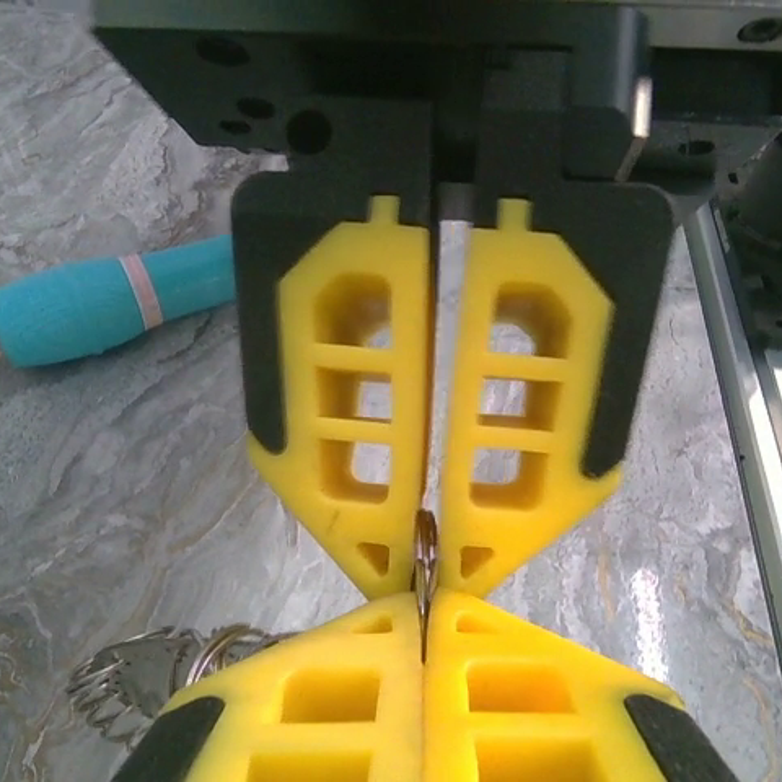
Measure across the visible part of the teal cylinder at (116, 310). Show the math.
Real size ≈ 4.1 cm
Endpoints: (104, 258), (124, 342)
Size in pixels = √((124 - 104)² + (342 - 258)²) = 86 px
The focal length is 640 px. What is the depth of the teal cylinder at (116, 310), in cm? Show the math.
Distance = focal length · real size / size in pixels = 640 · 4.1 / 86 = 30.5 cm
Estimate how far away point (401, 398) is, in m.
0.091
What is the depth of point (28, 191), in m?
0.406
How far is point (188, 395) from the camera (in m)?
0.308
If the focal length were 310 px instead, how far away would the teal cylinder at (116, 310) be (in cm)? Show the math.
Distance = focal length · real size / size in pixels = 310 · 4.1 / 86 = 14.8 cm
